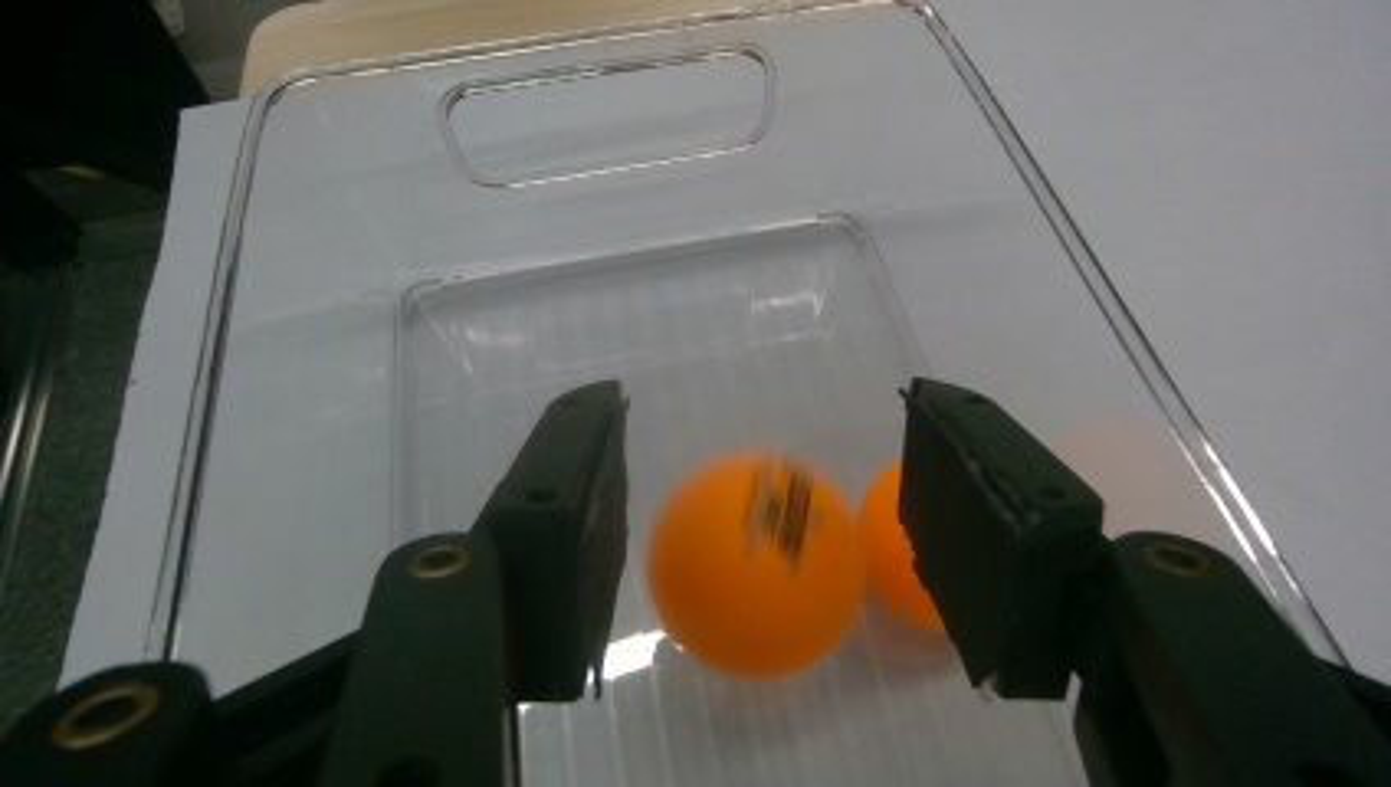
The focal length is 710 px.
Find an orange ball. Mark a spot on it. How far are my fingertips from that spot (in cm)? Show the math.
Where the fingertips would meet: at (756, 440), depth ≈ 11.4 cm
Orange ball: at (900, 591), depth ≈ 15.0 cm
Forward = object depth - fingertip depth = 15.0 - 11.4 = 3.6 cm
Right of the fingertips ≈ 3.3 cm
Down from the fingertips ≈ 3.4 cm
Total distance = √(forward² + right² + down²) = √(3.6² + 3.3² + 3.4²) = 6.0 cm
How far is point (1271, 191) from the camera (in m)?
0.24
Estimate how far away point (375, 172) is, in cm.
25.4
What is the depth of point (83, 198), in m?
1.11
